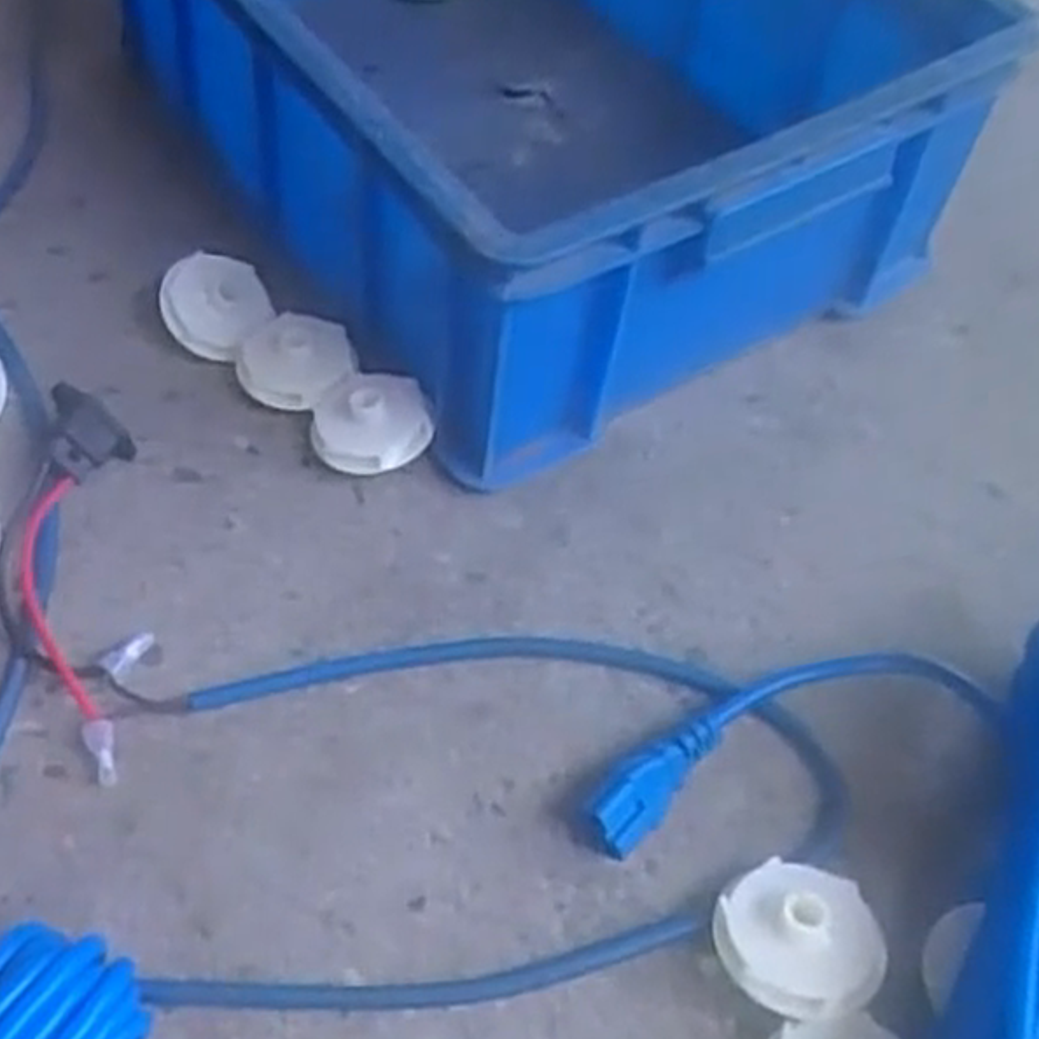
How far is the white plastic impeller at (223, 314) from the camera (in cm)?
61.9
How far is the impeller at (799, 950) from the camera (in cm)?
44.2
